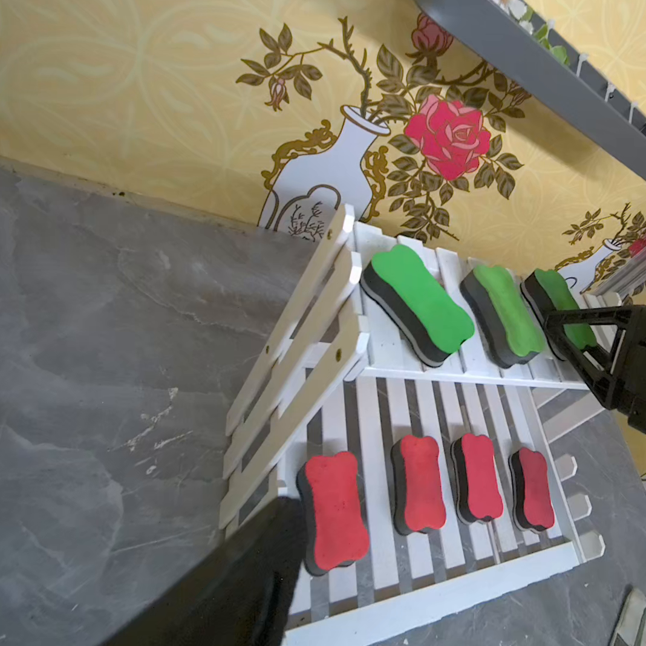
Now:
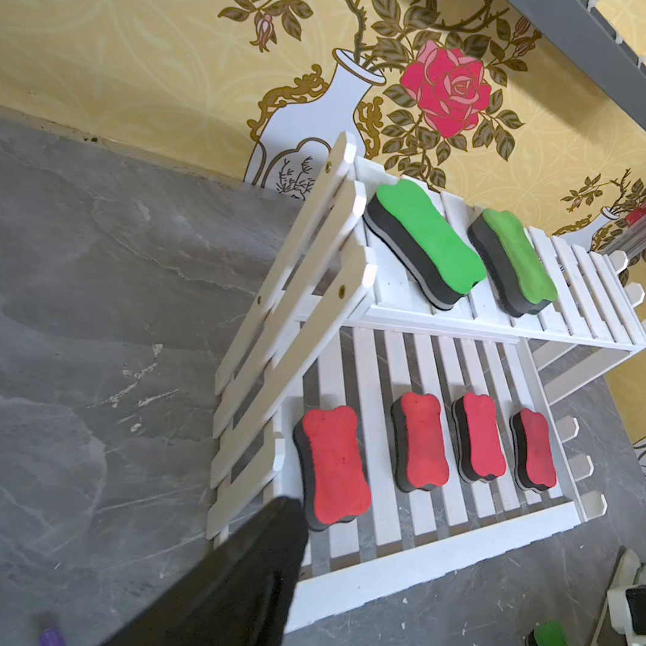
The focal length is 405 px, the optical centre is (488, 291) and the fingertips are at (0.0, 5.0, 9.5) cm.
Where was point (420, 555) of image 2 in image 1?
[417, 599]
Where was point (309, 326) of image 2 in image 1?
[312, 378]
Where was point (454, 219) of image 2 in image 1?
[447, 276]
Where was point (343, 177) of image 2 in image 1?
[342, 245]
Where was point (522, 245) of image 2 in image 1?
[511, 299]
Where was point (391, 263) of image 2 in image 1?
[384, 325]
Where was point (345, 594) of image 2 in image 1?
[342, 640]
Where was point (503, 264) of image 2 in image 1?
[493, 319]
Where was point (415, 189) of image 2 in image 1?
[409, 252]
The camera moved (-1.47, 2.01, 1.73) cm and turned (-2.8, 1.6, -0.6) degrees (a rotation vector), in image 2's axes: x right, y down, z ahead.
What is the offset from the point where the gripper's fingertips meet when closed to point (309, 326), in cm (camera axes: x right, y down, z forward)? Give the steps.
Same point in image 1: (312, 378)
Lens distortion: small, but non-square pixels can throw off triangulation
Estimated depth ≈ 22.2 cm
Right of the camera = (x - centre x) · depth / focal length = (309 - 488) · 22.2 / 405 = -9.8 cm
Down from the camera = (y - centre y) · depth / focal length = (326 - 291) · 22.2 / 405 = 1.9 cm
Offset = (right, down, depth) - fingertips = (-9.8, 1.9, 22.2) - (0.0, 5.0, 9.5) = (-9.8, -3.1, 12.7) cm
Between the fingers? no
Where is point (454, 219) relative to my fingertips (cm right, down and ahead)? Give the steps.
Same point in image 1: (447, 276)
Lens distortion: small, but non-square pixels can throw off triangulation
Estimated depth ≈ 27.9 cm
Right of the camera ≈ -2.3 cm
Down from the camera ≈ -4.6 cm
Offset = (right, down, depth) - fingertips = (-2.3, -4.6, 27.9) - (0.0, 5.0, 9.5) = (-2.3, -9.6, 18.4) cm
Between the fingers? no
